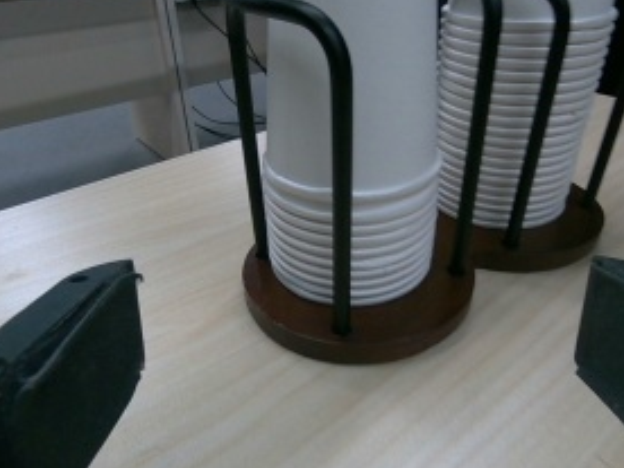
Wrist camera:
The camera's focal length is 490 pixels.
What's the depth of the point at (80, 351) in this frame in cm? Leave out the unit.

7.0

Work out how far the point at (227, 68) is from the point at (378, 240). [cm] Leave out the unit.

158.8

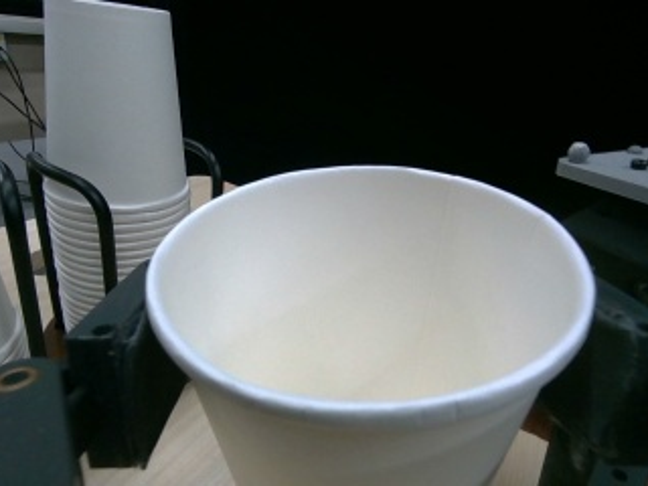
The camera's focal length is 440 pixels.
What's the depth of the point at (67, 86) in this frame in cm? Leave out the unit.

19.4

Work out how far the point at (19, 59) is from the point at (110, 185). [cm] Leave out the unit.

159.9

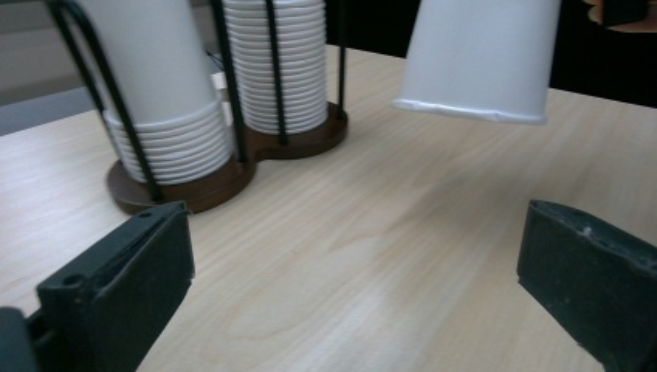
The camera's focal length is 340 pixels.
What's the depth of the point at (544, 137) in this frame in cm? Leave out the unit.

29.8

Work out how far the point at (285, 183) is from the point at (239, 24). [cm] Leave out the unit.

11.8

